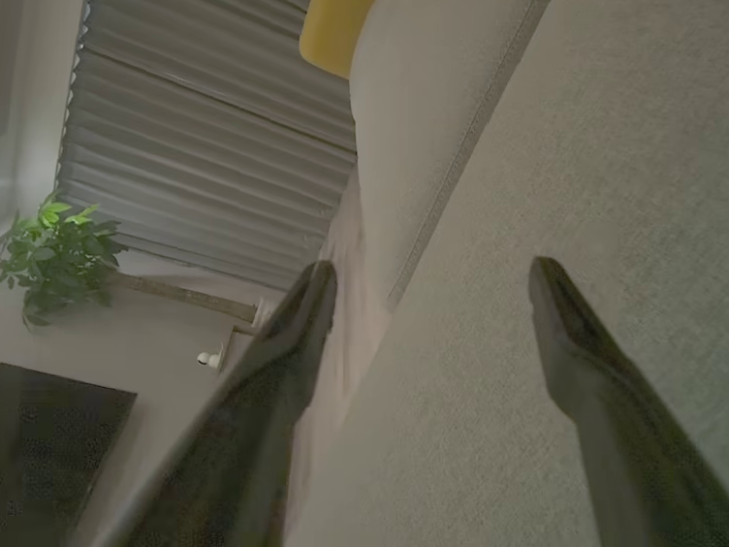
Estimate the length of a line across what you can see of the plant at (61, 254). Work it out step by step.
True size ~ 76.9 cm
Opposite edges: (43, 325), (73, 209)
Size in pixels = sqrt((73 - 43)**2 + (325 - 209)**2) = 120 px
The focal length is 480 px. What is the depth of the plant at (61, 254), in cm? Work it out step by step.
Distance = focal length * true size / size in pixels = 480 * 76.9 / 120 = 307.6 cm
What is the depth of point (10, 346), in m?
2.660
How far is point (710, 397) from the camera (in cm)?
13.9
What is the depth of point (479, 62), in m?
0.553
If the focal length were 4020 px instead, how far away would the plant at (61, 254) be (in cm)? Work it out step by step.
Distance = focal length * true size / size in pixels = 4020 * 76.9 / 120 = 2576.2 cm
